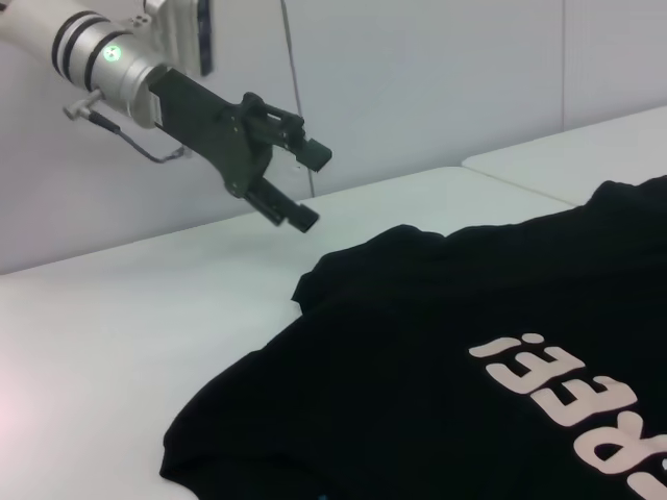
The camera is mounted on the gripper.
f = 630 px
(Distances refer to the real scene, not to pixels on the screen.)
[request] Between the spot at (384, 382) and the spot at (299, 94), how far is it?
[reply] about 0.484 meters
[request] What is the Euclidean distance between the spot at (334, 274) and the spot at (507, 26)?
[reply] about 0.494 meters
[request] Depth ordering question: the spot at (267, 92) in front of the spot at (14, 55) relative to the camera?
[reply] no
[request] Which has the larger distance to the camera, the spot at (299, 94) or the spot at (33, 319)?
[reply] the spot at (299, 94)
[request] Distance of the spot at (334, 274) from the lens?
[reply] about 0.557 meters
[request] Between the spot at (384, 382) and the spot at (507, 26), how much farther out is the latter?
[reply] about 0.451 meters
